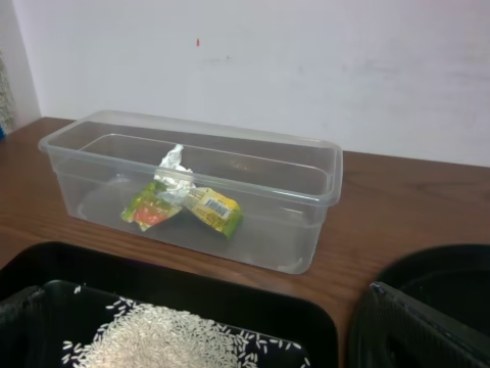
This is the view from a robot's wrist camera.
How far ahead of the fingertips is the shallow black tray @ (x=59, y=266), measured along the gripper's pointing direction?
The shallow black tray @ (x=59, y=266): 17.5 centimetres.

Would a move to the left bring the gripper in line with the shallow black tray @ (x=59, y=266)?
yes

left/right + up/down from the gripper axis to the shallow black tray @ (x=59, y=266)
Move 13.8 centimetres to the left and 13.4 centimetres down.

